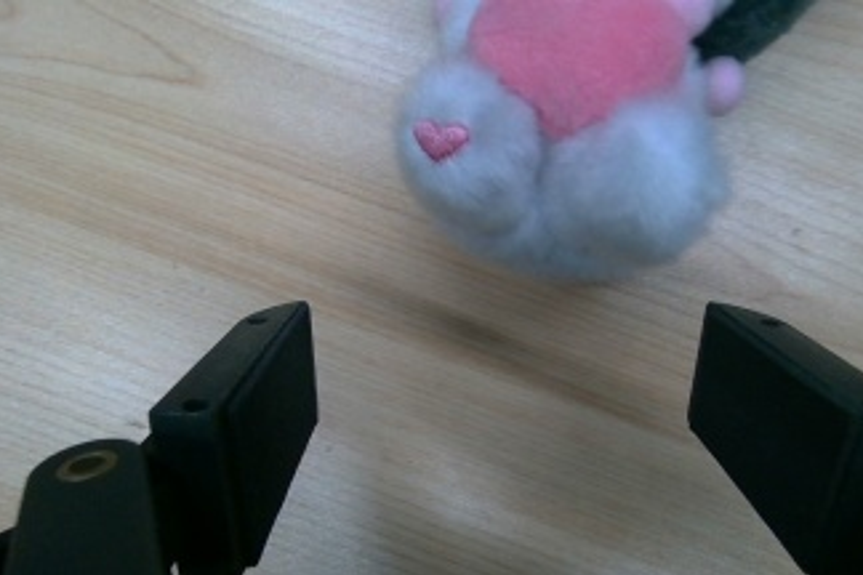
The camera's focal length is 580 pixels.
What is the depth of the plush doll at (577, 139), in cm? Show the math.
Real span ≈ 4.7 cm
Edges: (400, 139), (712, 139)
Span in pixels = 712 − 400 = 312 px
Depth = focal length × real span ÷ span in pixels = 580 × 4.7 ÷ 312 = 8.7 cm
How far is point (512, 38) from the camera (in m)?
0.085
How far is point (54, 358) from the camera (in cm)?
13.2
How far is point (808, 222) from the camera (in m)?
0.128
